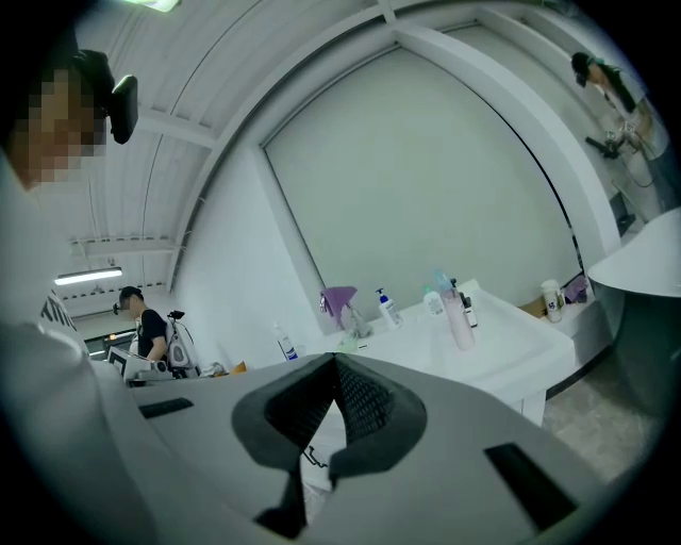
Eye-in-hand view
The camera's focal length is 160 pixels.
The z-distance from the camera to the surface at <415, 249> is 77.3 centimeters.
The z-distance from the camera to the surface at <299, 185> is 104.8 centimeters.
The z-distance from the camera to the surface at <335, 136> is 88.1 centimeters.
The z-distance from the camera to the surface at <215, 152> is 109.2 centimeters.
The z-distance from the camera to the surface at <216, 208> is 134.0 centimeters.
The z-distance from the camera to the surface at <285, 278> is 94.9 centimeters.
